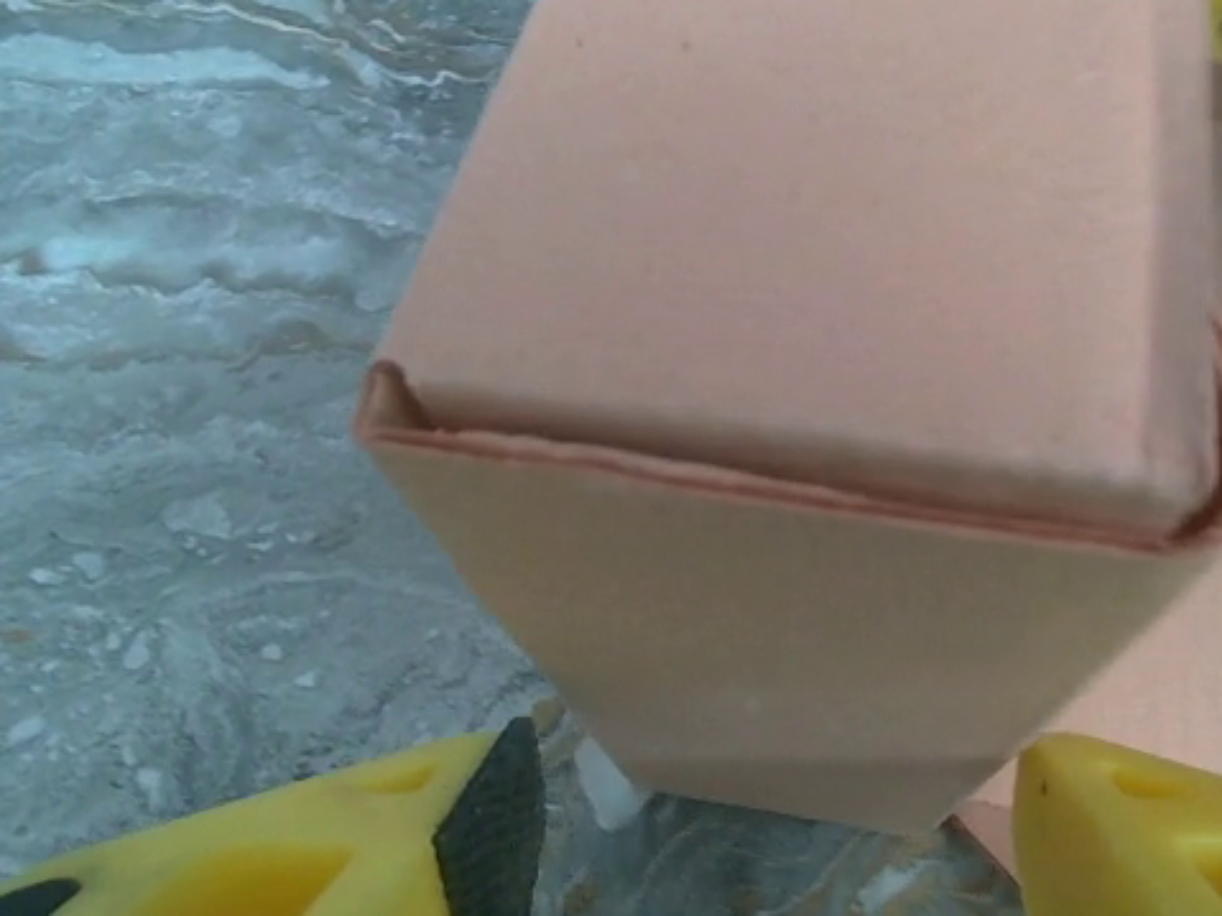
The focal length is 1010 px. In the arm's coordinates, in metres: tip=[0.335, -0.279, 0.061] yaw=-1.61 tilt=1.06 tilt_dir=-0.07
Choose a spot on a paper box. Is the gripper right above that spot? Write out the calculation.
Paper box: pixel (820, 182)
Where the gripper would land: (769, 789)
Offset right in the image ≈ -0.003 m
Offset up in the image ≈ 0.013 m
Image right, in the arm's axes = (cos(yaw), sin(yaw)) = (cos(-1.61), sin(-1.61)) = (-0.039, -0.999)
Image up, in the arm's axes = (-sin(yaw), cos(yaw)) = (0.999, -0.039)
Move = offset right × image right + offset up × image up = -0.003 × (-0.039, -0.999) + 0.013 × (0.999, -0.039) = (0.013, 0.002) m
Goal = tip + move = (0.335, -0.279) + (0.013, 0.002) = (0.348, -0.277) m
Distance to move = √(0.013² + 0.002²) = 0.013 m
Lined up (within 0.02 m)? 0.013 < 0.02, so yes
